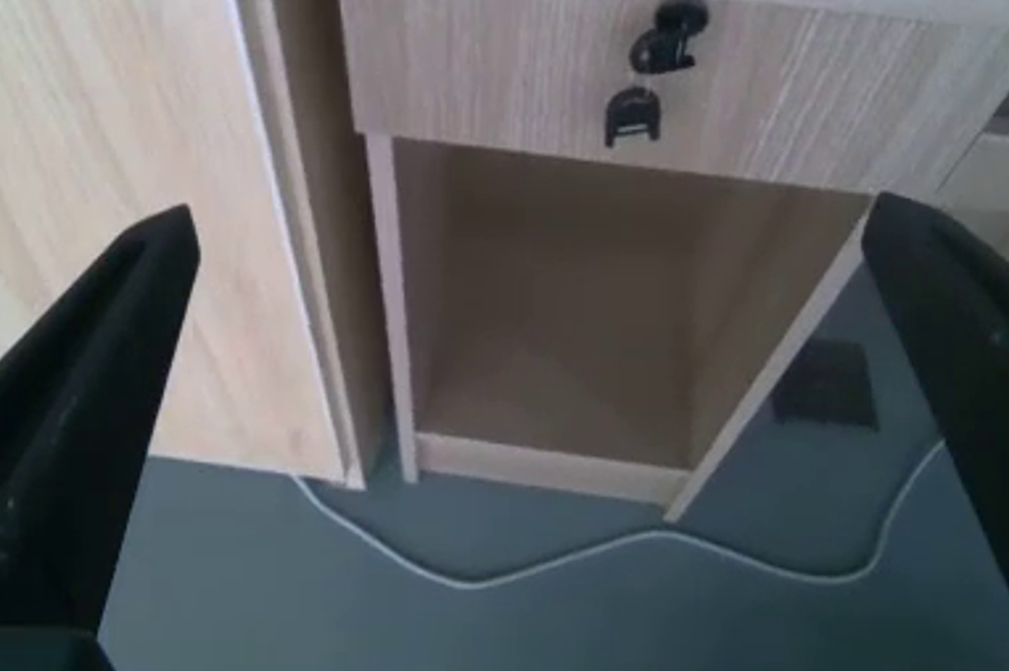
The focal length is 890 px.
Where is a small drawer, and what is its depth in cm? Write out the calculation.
Pixel: (825, 101)
Edge pixels: (346, 45), (986, 117)
Span in pixels = √((986 − 346)² + (117 − 45)²) = 644 px
True span ≈ 29.8 cm
Depth = focal length × true span / span in pixels = 890 × 29.8 / 644 = 41.2 cm
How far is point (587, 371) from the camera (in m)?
0.891
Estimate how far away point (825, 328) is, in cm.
106.9
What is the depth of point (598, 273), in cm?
95.6
